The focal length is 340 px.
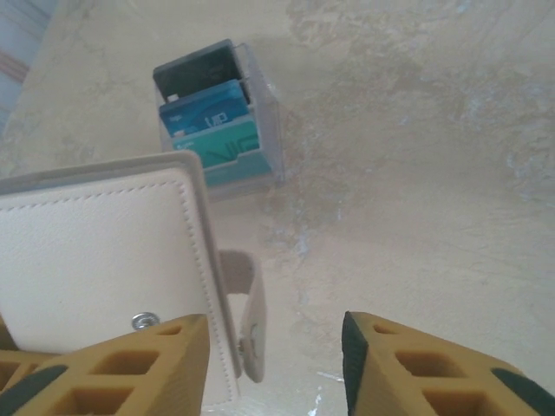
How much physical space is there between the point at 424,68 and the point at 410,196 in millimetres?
118

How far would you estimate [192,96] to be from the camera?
315 mm

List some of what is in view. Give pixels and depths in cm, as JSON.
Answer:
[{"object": "credit cards", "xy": [212, 117], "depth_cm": 31.6}, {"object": "cream card holder", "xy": [96, 251], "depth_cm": 10.4}, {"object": "worktop", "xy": [416, 173], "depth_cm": 28.2}]

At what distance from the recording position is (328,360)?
272 mm

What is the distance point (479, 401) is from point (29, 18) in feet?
2.628

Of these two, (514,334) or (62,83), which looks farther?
(62,83)

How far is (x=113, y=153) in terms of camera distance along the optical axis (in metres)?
0.430

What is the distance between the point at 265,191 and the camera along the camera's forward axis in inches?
13.06

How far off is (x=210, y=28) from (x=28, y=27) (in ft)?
1.340

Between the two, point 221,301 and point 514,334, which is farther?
point 514,334

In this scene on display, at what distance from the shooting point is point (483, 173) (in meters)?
0.262

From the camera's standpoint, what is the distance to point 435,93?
292 millimetres

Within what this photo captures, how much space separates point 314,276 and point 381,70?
20.0 centimetres

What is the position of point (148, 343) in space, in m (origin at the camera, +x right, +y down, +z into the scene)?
(-0.027, 0.030, 0.073)

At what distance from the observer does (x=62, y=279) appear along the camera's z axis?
107 millimetres

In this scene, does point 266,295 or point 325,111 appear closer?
point 266,295

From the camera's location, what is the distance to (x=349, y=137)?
0.312 m

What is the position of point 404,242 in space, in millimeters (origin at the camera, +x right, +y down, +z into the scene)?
(103, 29, 272)
